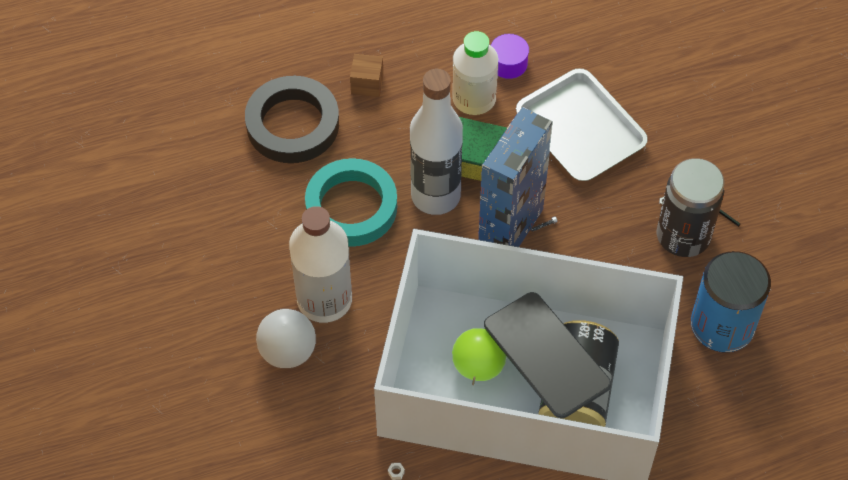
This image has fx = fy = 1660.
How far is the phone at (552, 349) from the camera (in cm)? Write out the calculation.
Real size ≈ 7.3 cm
Opposite edges: (522, 374), (572, 334)
Apparent size = sqrt((572 - 522)^2 + (374 - 334)^2) = 64 px
Distance = focal length * real size / apparent size = 1660 * 7.3 / 64 = 189.3 cm
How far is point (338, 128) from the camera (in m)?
2.05
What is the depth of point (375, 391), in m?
1.74
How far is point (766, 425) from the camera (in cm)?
184.6
